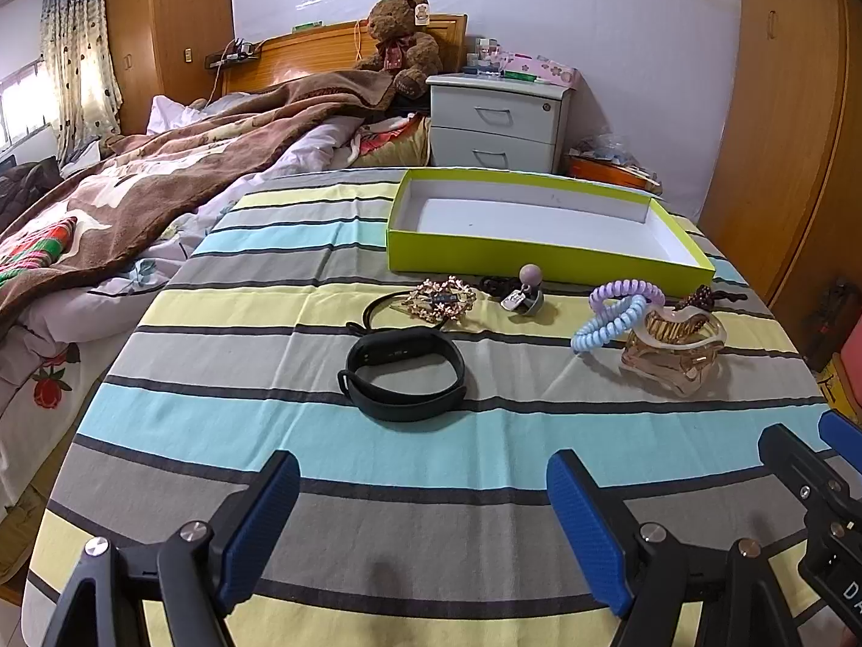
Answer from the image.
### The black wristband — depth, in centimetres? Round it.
21 cm

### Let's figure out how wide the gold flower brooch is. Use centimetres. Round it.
4 cm

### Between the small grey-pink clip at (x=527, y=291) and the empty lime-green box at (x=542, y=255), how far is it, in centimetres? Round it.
4 cm

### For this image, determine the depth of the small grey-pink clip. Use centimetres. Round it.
23 cm

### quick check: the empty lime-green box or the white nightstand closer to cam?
the empty lime-green box

